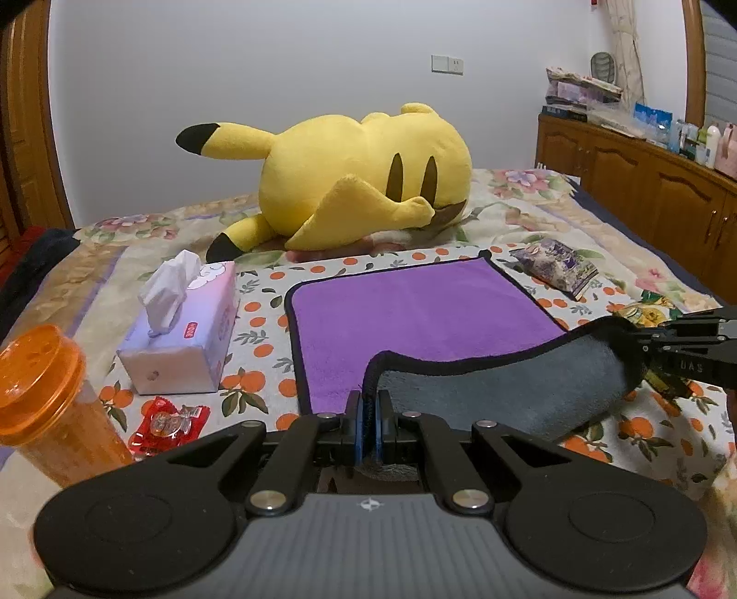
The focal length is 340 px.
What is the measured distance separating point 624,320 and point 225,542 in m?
0.318

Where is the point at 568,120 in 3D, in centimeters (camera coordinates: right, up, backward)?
(103.2, 104.5, -135.4)

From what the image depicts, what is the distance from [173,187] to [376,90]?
1064 mm

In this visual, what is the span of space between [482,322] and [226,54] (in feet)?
5.106

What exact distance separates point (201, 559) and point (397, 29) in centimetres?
179.5

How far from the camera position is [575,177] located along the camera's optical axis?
4.655ft

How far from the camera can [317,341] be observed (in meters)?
0.341

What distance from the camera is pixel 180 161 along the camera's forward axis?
4.254 feet

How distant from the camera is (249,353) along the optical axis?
33.3 cm

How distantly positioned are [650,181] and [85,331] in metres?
1.770

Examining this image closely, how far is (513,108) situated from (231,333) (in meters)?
1.883

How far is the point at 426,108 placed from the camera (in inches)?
23.07

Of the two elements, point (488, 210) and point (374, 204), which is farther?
point (488, 210)

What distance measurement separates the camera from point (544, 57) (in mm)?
1319

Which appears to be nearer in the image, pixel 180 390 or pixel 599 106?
pixel 180 390

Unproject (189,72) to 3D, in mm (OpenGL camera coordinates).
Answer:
(-808, 1096, -1061)

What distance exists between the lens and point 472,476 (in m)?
0.067

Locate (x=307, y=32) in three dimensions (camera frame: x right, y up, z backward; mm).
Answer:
(-282, 1268, -1101)

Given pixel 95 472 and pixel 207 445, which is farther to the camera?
pixel 95 472

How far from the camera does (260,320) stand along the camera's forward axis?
1.237ft

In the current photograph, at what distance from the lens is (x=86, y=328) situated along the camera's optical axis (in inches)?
14.31

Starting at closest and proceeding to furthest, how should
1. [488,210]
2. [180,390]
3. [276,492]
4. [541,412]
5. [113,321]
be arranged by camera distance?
1. [276,492]
2. [541,412]
3. [180,390]
4. [113,321]
5. [488,210]

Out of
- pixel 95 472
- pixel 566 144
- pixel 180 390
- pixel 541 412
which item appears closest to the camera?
pixel 95 472
